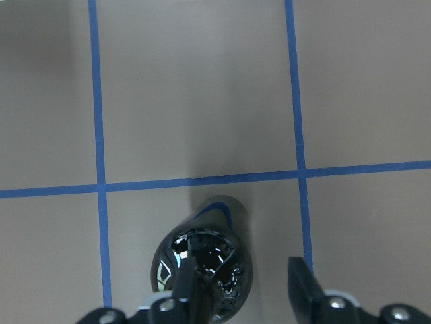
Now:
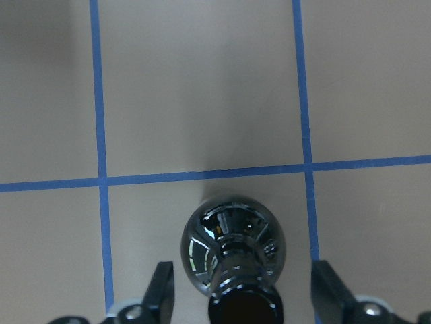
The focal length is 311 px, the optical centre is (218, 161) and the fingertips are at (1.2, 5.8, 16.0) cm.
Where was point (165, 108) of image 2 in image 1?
[163, 115]
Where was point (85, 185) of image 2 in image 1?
[83, 192]
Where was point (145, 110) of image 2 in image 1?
[143, 117]
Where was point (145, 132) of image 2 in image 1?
[143, 139]
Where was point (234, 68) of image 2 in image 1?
[230, 76]
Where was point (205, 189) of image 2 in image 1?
[201, 195]
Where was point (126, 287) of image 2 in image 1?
[124, 291]
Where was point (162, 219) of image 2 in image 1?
[160, 225]
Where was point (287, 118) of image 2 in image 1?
[281, 125]
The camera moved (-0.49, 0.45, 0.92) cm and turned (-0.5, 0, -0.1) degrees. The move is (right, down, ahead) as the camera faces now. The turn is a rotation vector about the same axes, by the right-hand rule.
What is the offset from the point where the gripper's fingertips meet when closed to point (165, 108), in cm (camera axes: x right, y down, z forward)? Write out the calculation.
In image 1: (163, 115)
Lens distortion: small
Without the rotation = (163, 115) rotated by (0.5, 0, 0.1) degrees = (163, 112)
Shift in y = 112 - 108 = 4 px, too small to triangulate
Estimated depth ≈ 36.6 cm
Right of the camera = (x - centre x) * depth / focal length = (165 - 218) * 36.6 / 311 = -6.2 cm
Down from the camera = (y - centre y) * depth / focal length = (108 - 161) * 36.6 / 311 = -6.2 cm
Offset = (right, down, depth) - fingertips = (-6.2, -6.2, 36.6) - (1.2, 5.8, 16.0) = (-7.4, -12.0, 20.6) cm
Is that point where the fingertips would close? no
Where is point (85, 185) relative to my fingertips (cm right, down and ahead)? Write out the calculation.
In image 1: (83, 192)
Lens distortion: small
Without the rotation = (83, 192) rotated by (0.5, 0, 0.1) degrees = (83, 189)
Shift in y = 189 - 185 = 4 px, too small to triangulate
Estimated depth ≈ 36.3 cm
Right of the camera = (x - centre x) * depth / focal length = (85 - 218) * 36.3 / 311 = -15.5 cm
Down from the camera = (y - centre y) * depth / focal length = (185 - 161) * 36.3 / 311 = 2.8 cm
Offset = (right, down, depth) - fingertips = (-15.5, 2.8, 36.3) - (1.2, 5.8, 16.0) = (-16.7, -3.0, 20.3) cm
Is that point where the fingertips would close? no
